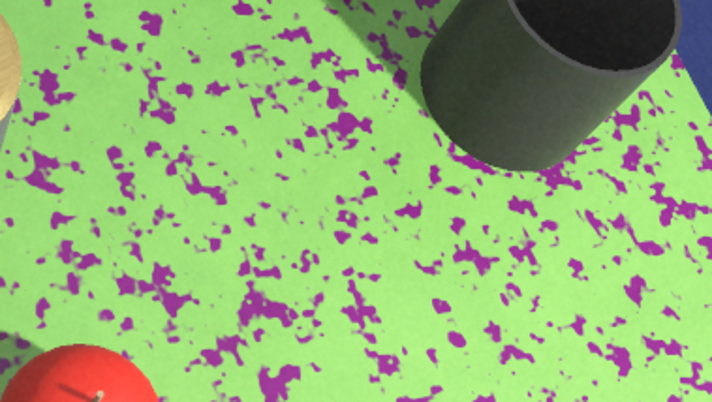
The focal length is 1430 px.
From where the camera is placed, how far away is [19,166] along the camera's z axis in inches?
23.68

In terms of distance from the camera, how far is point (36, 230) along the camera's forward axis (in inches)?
23.27

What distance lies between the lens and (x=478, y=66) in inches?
25.66

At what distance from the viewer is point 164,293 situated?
0.599 meters

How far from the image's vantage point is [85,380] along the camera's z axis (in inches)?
20.03
